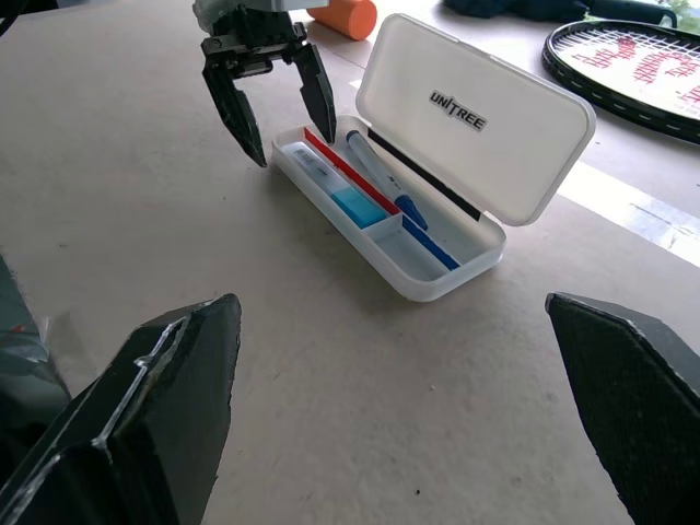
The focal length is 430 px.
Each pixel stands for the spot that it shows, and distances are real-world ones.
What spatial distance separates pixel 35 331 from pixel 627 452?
27.8 cm

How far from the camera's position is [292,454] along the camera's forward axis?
20.3 centimetres

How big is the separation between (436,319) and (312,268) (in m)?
0.085

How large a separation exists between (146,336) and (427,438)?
0.172m

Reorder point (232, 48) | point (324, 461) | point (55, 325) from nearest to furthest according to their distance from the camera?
1. point (324, 461)
2. point (55, 325)
3. point (232, 48)

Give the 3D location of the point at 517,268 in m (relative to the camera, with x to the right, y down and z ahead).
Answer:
(0.115, 0.002, 0.287)

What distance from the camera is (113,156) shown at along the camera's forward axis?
35.3 cm

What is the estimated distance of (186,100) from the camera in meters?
0.417

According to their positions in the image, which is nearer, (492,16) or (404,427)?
(404,427)

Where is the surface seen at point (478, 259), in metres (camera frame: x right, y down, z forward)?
(0.083, -0.003, 0.270)

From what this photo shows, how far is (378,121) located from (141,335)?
31.7 centimetres

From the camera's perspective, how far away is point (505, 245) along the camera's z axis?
30.1cm

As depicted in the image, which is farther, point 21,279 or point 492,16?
point 492,16

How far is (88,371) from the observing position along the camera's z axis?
0.228 meters

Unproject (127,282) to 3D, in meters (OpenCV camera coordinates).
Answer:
(-0.136, 0.011, 0.268)

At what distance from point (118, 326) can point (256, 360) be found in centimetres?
8.5

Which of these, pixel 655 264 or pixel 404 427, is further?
pixel 655 264

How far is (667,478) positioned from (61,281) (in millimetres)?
303

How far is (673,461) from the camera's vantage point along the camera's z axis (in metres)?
0.063

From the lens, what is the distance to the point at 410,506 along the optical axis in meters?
0.189

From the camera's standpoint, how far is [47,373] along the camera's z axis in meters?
0.222

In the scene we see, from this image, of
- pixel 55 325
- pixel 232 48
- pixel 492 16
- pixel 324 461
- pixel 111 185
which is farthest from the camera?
pixel 492 16

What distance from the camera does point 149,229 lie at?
0.300 metres
